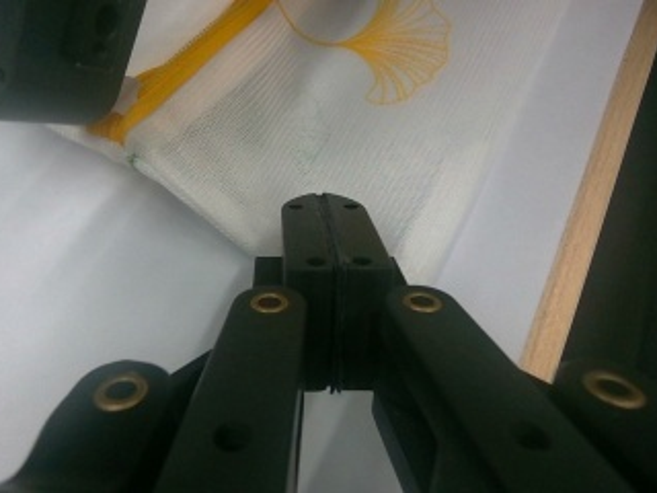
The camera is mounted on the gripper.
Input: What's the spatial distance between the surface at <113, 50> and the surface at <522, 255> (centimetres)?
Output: 10.7 centimetres
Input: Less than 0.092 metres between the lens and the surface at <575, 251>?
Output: No
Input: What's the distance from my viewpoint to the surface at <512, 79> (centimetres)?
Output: 14.6 centimetres
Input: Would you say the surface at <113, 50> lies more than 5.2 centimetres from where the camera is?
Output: Yes
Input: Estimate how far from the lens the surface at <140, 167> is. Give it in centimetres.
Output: 11.3 centimetres
